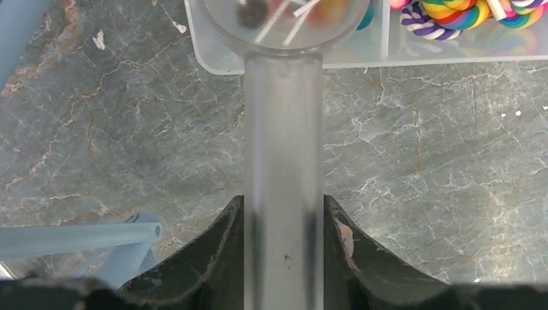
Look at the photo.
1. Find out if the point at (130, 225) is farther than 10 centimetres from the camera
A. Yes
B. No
A
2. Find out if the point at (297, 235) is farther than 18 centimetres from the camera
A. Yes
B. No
B
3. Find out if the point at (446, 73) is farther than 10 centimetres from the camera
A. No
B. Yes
B
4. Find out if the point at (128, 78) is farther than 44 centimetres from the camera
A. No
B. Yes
A
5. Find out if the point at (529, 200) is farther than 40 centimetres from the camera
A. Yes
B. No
B
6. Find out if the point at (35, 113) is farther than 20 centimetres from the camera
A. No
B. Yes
B
